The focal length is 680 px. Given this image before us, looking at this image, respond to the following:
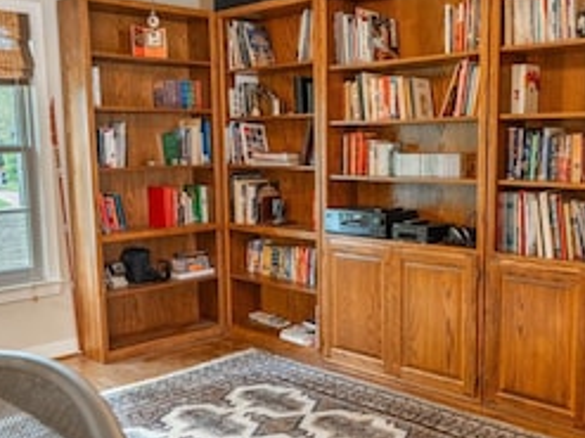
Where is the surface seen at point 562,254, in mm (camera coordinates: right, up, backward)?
(1212, -162, -2983)

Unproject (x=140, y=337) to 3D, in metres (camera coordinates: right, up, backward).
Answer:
(-0.98, -0.78, -4.47)

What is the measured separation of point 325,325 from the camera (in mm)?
3940

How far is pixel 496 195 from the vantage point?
10.4ft

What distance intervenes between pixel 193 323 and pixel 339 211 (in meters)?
1.58

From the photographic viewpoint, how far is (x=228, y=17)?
4341 millimetres

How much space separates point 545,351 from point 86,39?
9.67 feet

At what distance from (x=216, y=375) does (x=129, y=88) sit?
74.6 inches

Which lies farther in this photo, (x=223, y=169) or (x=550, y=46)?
(x=223, y=169)

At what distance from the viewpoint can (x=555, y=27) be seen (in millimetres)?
2944

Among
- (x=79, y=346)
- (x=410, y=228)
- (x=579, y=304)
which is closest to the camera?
(x=579, y=304)

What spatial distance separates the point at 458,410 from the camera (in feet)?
10.7

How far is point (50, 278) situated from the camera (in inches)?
166

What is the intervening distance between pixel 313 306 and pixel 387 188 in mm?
983

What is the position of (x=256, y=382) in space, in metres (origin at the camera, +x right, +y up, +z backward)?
(-0.19, -0.90, -3.71)

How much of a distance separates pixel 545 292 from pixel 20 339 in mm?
2989

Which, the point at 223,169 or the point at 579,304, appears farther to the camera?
the point at 223,169

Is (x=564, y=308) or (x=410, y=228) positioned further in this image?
(x=410, y=228)

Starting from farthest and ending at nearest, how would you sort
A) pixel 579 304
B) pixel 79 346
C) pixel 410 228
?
pixel 79 346 > pixel 410 228 > pixel 579 304

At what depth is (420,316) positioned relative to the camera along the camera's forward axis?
346 centimetres

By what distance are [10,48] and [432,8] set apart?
2347 mm

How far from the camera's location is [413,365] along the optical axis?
3.52 metres

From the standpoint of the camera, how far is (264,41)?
14.3 ft
